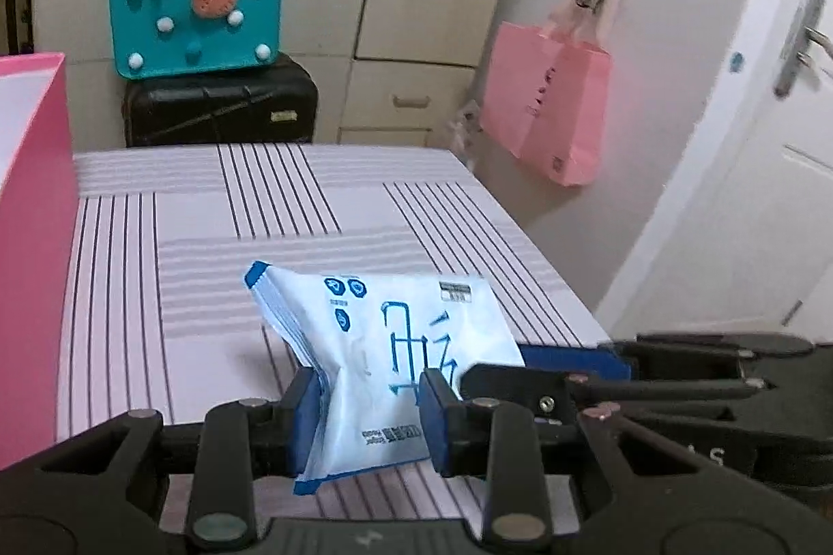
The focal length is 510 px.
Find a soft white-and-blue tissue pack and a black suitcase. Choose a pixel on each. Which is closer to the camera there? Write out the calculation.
Soft white-and-blue tissue pack: at (369, 334), depth ≈ 17.1 cm
Black suitcase: at (271, 103), depth ≈ 86.9 cm
Comparison: 17.1 < 86.9
Closer to the camera: soft white-and-blue tissue pack
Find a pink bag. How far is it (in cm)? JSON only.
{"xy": [548, 82], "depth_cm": 90.9}
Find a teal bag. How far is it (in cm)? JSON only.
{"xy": [207, 8], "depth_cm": 73.0}
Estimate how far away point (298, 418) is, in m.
0.12
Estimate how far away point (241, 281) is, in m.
0.30
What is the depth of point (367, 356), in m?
0.17
